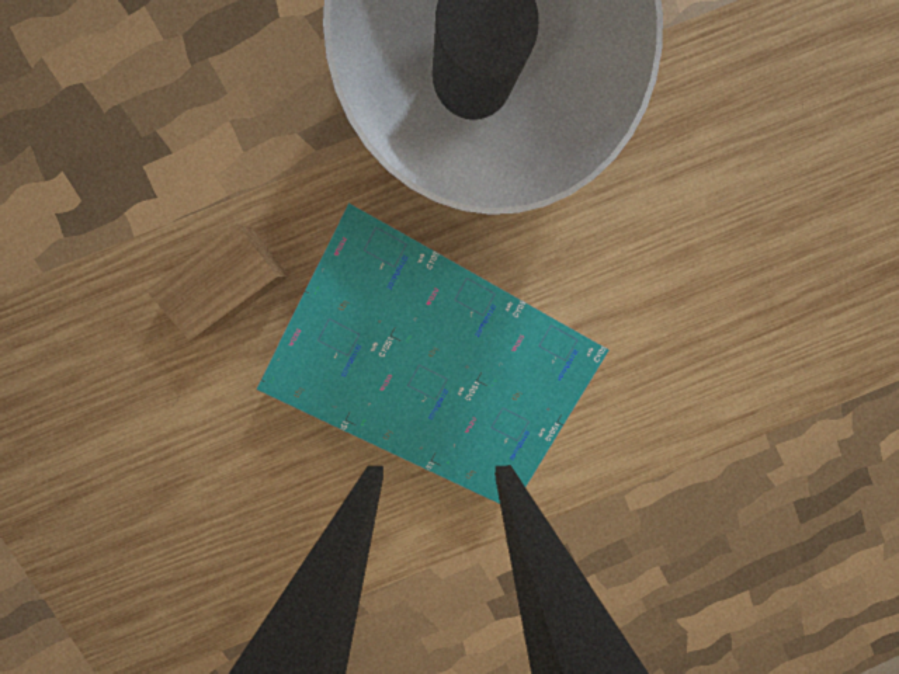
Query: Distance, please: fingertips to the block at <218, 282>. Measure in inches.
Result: 6.8 in, roughly.
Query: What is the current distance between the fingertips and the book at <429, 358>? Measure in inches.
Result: Approximately 3.4 in.
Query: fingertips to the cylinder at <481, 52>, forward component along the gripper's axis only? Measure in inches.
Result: The cylinder at <481, 52>: 2.5 in.
